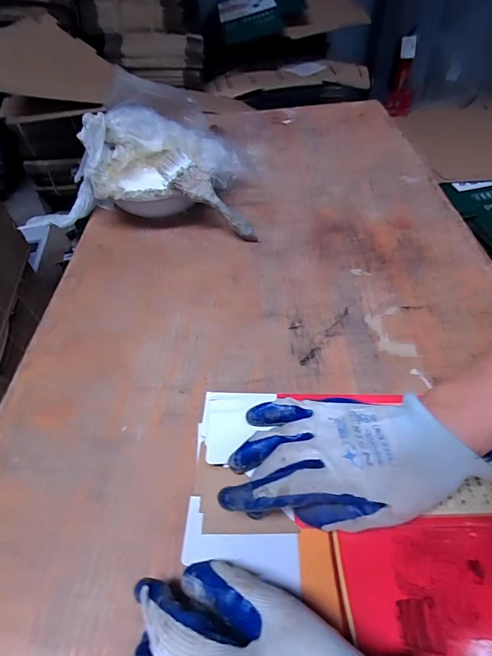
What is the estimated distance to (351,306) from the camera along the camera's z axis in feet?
1.44

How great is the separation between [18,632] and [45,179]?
2.04 metres

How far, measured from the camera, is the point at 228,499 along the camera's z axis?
0.786 ft

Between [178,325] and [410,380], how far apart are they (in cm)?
26.7

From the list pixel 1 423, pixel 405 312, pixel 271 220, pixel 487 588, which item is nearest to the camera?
pixel 487 588

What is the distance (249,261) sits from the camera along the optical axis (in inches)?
20.06

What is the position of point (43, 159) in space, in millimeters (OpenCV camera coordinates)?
(-976, -810, 1715)

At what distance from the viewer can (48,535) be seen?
29.7 cm

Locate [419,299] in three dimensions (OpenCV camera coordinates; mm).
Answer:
(211, -35, 434)

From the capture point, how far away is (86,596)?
0.27 m

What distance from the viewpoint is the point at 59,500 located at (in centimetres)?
31.3

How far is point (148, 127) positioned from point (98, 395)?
1.524 feet

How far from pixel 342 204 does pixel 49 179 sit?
1797 mm

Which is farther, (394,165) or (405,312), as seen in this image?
(394,165)

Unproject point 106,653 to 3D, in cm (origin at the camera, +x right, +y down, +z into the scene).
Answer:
(-9.6, 22.5, 24.6)

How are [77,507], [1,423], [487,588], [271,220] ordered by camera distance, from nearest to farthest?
[487,588], [77,507], [1,423], [271,220]

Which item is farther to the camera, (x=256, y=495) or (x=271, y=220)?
(x=271, y=220)

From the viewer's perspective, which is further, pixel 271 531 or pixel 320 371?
pixel 320 371

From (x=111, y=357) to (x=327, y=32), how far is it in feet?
6.83

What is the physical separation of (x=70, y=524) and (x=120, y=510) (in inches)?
1.61

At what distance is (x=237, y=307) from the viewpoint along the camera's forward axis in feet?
1.47

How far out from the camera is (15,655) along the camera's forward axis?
0.819 ft

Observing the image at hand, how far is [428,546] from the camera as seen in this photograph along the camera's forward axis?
248 millimetres
